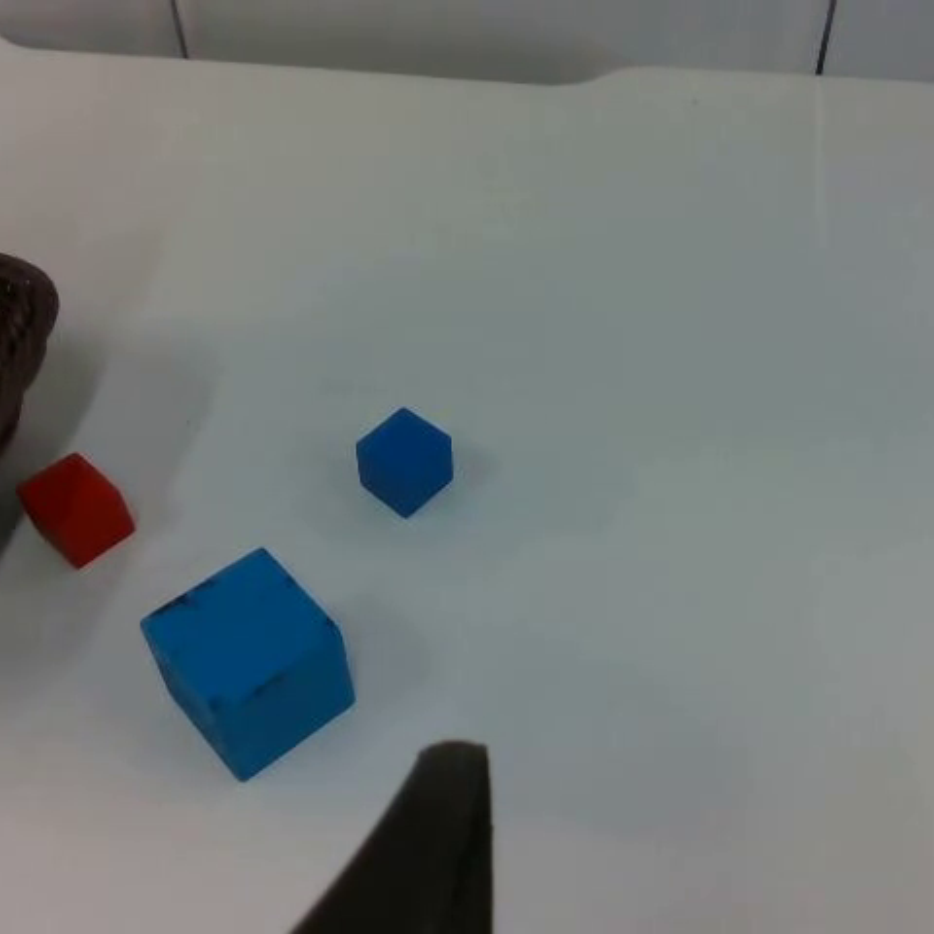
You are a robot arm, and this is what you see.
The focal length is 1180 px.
Point to the small red cube, then give the depth in cm.
=> column 76, row 508, 46 centimeters
Give a pixel on the small blue cube, and its distance along the optical axis in cm.
=> column 403, row 462, 48 centimeters
At which pixel can you see a big blue cube, and how far away, in cm?
=> column 248, row 662, 39 centimeters
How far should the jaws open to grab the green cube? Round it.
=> I don't see a green cube.
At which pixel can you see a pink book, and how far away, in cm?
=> I don't see a pink book.
